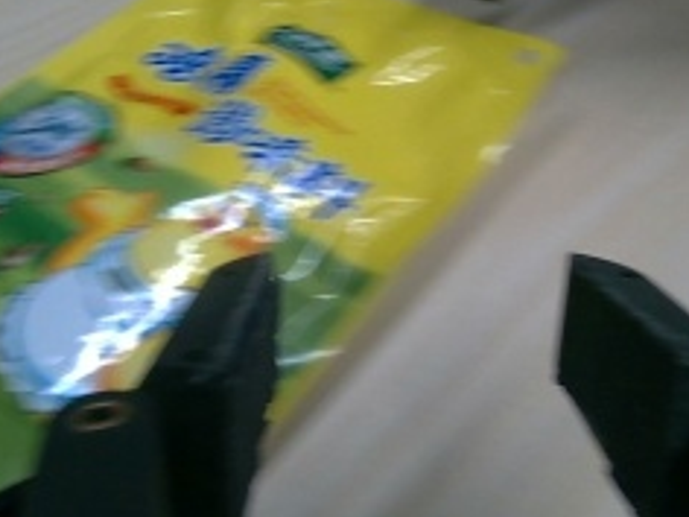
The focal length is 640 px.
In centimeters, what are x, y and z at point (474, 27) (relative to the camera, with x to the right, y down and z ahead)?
(4.7, -8.4, 22.9)

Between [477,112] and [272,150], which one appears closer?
[272,150]

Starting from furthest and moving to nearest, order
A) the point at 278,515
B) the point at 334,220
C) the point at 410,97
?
the point at 410,97, the point at 334,220, the point at 278,515

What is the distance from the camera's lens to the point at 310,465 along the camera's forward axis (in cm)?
15.9

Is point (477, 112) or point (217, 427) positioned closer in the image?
point (217, 427)

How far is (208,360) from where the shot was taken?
74 millimetres

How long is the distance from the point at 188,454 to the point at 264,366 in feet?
0.063

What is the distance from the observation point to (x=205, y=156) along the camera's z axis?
0.186m

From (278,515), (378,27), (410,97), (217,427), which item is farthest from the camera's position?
(378,27)

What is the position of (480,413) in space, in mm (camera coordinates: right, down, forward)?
(36, 41, 165)

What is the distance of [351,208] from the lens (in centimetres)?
18.1

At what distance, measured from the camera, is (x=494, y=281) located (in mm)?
187

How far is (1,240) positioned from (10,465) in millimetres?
61

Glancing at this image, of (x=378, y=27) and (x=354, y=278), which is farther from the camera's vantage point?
(x=378, y=27)

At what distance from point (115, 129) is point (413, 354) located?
114 mm

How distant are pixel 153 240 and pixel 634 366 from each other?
0.127 metres

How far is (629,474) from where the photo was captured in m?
0.082

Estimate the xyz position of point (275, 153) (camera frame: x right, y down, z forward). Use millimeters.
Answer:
(-20, -31, 186)

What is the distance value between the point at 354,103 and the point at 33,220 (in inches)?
3.94

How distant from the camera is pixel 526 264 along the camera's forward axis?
19.1 cm

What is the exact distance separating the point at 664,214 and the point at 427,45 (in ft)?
0.323

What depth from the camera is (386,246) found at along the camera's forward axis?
17.8 cm

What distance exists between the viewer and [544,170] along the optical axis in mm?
211
